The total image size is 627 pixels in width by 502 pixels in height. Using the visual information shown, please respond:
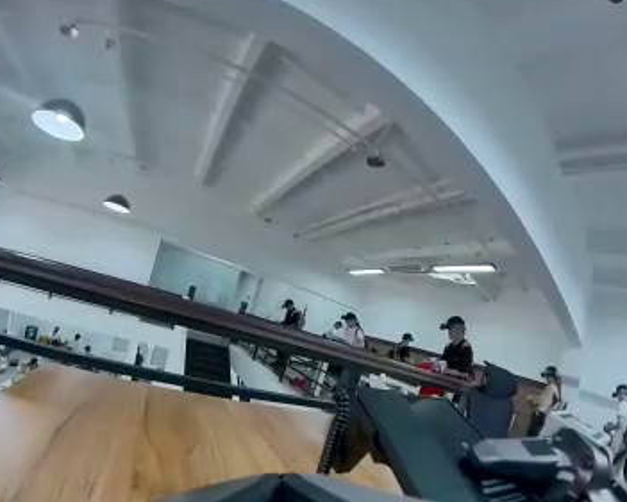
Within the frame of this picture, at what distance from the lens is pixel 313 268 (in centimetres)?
638.5

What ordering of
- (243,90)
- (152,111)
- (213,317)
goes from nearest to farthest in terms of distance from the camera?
(213,317), (243,90), (152,111)

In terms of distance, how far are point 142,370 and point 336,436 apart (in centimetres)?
66.2

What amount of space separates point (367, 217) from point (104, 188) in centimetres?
510.4

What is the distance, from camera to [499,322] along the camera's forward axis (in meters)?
4.50

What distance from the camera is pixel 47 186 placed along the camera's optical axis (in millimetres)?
4124

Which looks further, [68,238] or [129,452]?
[68,238]

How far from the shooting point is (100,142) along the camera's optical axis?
4.12 metres

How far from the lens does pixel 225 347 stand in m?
5.33

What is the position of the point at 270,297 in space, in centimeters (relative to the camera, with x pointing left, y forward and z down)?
(93.9, 587.5, 100.7)

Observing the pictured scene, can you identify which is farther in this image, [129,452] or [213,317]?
[213,317]

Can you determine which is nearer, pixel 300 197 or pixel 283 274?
pixel 300 197

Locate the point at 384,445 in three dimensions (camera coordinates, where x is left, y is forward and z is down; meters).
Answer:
(-0.065, 0.182, 0.154)

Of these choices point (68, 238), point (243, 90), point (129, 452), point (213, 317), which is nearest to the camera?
point (129, 452)

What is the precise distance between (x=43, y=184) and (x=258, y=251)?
4.86 meters

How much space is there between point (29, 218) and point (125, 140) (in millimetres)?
2633

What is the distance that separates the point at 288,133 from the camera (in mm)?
3833

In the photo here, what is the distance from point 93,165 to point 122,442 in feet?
20.48

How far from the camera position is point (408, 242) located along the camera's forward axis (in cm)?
529.3

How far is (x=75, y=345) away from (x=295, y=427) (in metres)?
5.02

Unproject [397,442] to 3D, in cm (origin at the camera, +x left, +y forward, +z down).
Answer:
(-7.5, 18.1, 14.9)

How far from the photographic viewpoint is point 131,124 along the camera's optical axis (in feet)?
12.74

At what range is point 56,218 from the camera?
13.887 feet
